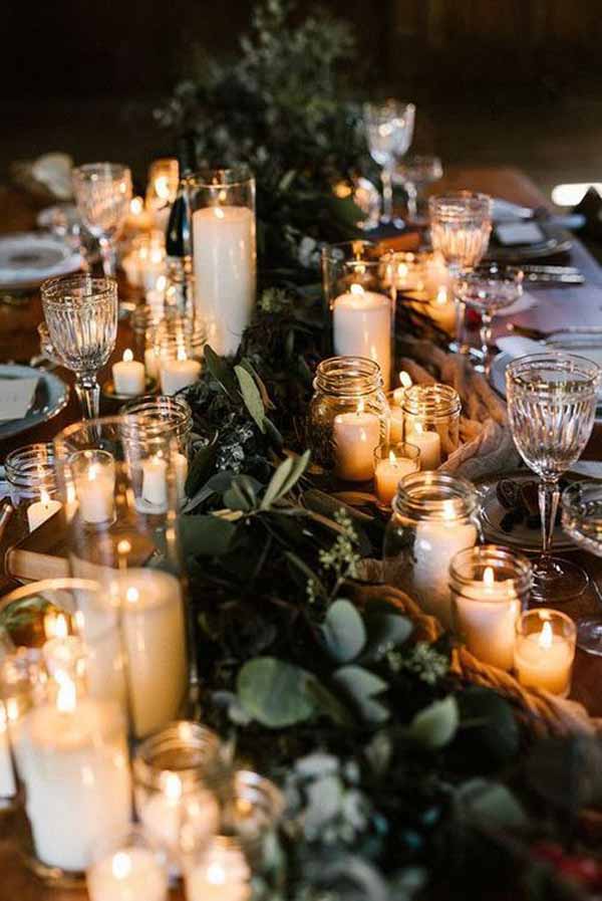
Operator: Okay, and how long is the crystal wine glass seen at [461, 239]? Round it.
Robot: Around 0.2 meters long.
Operator: Is the width of the tall pillar candle seen at [224, 273] above 0.1 meters? Answer yes or no.
Robot: No.
Operator: How far off is the small white candle seen at [364, 327] from the white pillar candle seen at [73, 778]? Round it.
Robot: About 0.8 meters apart.
Operator: how long is the small white candle seen at [364, 327]
Round it.
Robot: Estimated 0.1 meters.
Operator: Looking at this picture, how long is the glass votive holder seen at [429, 536]? Round it.
Robot: I'd say 0.1 meters.
